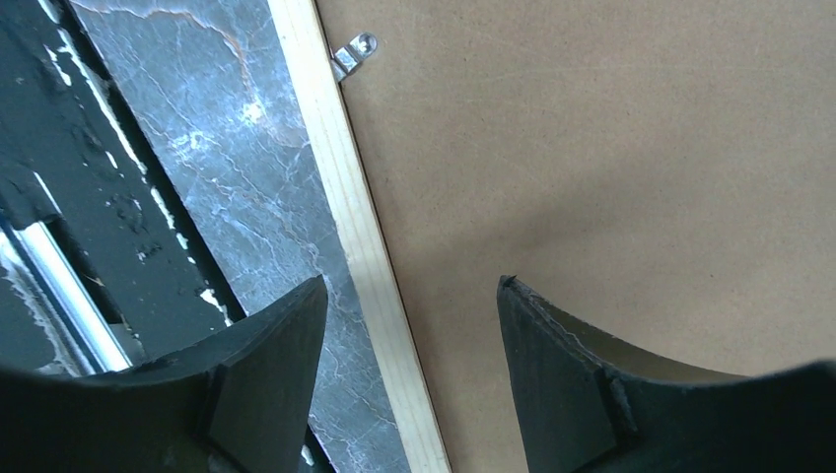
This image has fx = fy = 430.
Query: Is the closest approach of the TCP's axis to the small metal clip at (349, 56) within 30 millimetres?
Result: No.
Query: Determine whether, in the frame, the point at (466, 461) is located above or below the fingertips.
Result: Below.
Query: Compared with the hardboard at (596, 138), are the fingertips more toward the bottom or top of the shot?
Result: Bottom.
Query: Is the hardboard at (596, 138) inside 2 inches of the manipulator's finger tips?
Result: No.
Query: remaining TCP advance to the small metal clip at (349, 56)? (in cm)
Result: 6.6 centimetres.
